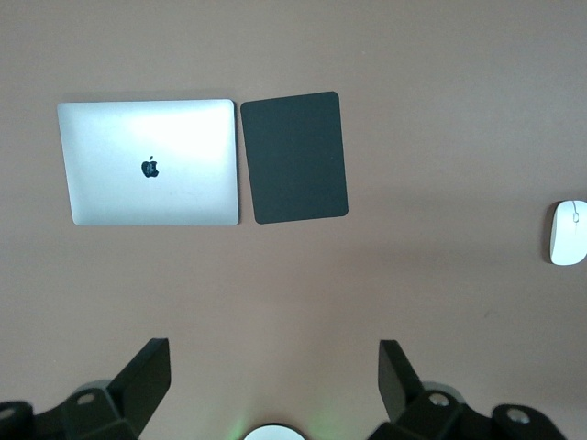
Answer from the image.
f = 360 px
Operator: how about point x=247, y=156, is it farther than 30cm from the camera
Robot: Yes
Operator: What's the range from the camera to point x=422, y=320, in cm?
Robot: Close to 65.1cm.
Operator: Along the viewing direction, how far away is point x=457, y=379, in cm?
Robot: Estimated at 67.2cm.
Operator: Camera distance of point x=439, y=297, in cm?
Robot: Close to 64.1cm.
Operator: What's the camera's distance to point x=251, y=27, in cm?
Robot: Point x=251, y=27 sits about 56.3cm away.
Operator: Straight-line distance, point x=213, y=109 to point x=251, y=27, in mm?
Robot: Straight line: 142mm.
